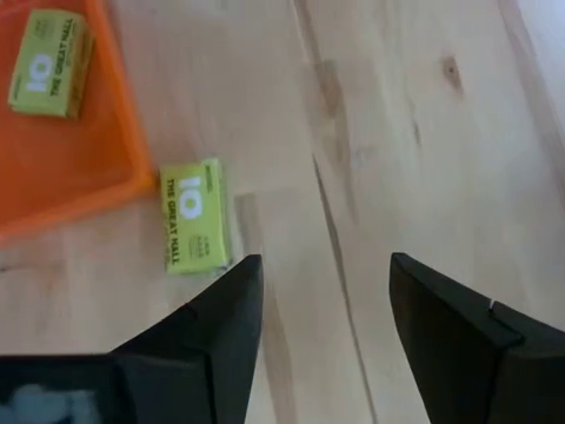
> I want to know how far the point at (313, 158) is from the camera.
around 19.9 centimetres
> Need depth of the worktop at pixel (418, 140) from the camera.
around 19.8 centimetres
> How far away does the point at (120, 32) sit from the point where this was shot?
around 21.5 centimetres
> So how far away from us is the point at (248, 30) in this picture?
around 21.2 centimetres
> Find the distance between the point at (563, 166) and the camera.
around 19.2 centimetres
